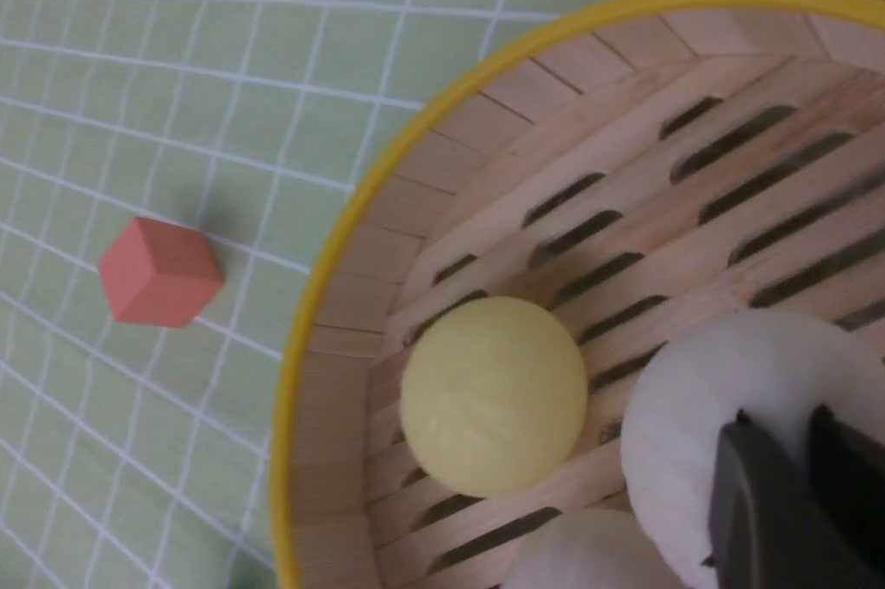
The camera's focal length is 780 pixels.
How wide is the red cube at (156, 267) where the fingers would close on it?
5.5 cm
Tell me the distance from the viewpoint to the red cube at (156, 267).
32.9 cm
